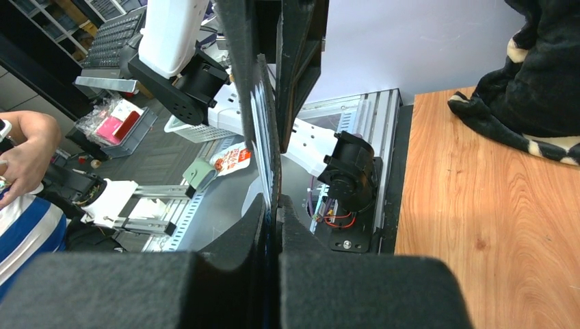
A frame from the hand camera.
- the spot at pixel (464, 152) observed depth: 511 mm
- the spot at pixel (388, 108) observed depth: 670 mm
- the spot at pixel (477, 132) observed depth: 520 mm
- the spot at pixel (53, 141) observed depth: 870 mm
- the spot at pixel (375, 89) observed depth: 715 mm
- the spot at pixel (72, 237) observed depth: 876 mm
